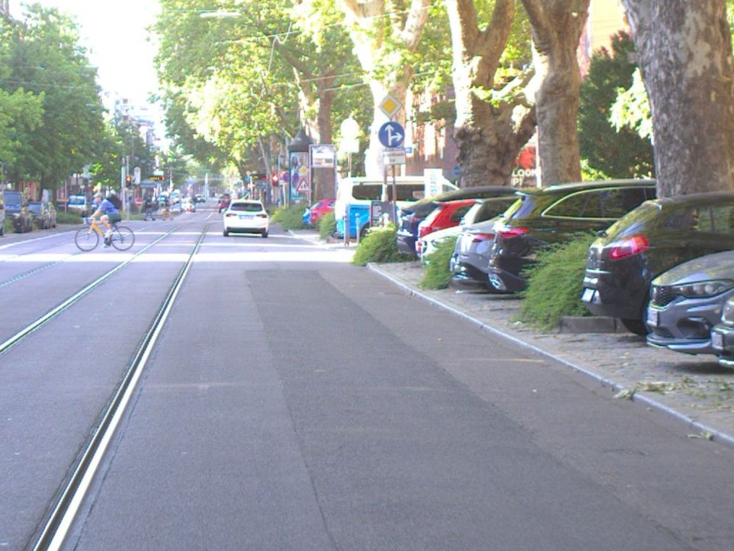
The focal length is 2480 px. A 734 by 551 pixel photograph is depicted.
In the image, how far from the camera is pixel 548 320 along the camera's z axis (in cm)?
2967

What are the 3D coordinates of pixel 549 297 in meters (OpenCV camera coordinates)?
(2.14, 0.25, 29.36)

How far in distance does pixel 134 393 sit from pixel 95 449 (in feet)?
13.8

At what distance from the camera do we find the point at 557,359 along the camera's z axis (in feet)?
78.4

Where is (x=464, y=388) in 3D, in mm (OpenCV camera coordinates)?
(781, 901, 19981)

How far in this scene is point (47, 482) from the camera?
12908 mm

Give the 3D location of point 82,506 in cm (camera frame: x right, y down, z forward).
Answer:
(-142, 114, 1236)

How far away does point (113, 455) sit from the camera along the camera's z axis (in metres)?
14.9

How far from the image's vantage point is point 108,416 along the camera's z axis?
16987 millimetres

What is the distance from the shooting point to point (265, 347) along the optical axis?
24669 mm

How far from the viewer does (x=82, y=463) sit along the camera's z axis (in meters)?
14.0

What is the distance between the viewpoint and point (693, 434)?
16.6 m

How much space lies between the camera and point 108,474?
13.7 meters
